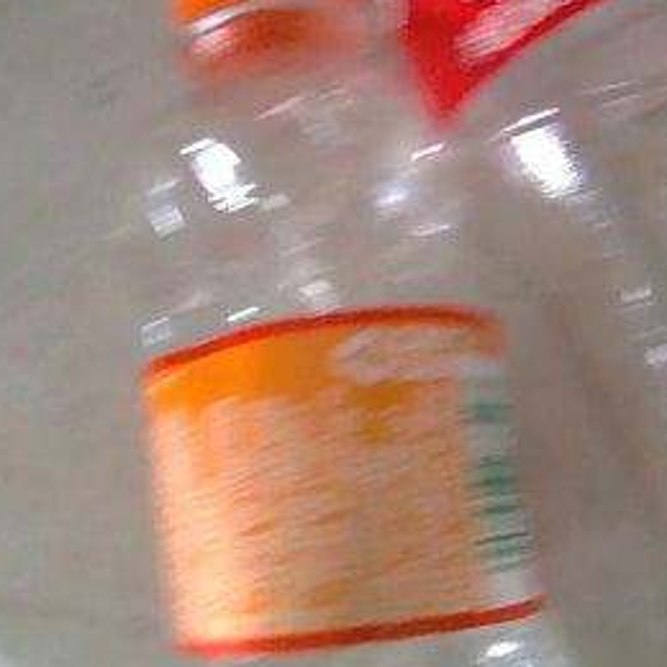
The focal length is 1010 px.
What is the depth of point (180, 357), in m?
0.137
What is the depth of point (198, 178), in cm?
19.1
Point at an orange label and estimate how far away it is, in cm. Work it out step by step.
Pixel: (332, 450)
Opposite edges: (160, 503), (513, 456)
Span in pixels = √((513 − 160)² + (503 − 456)²) = 356 px
Real span ≈ 4.9 cm
Depth = focal length × real span ÷ span in pixels = 1010 × 4.9 ÷ 356 = 13.9 cm
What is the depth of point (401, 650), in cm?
17.4
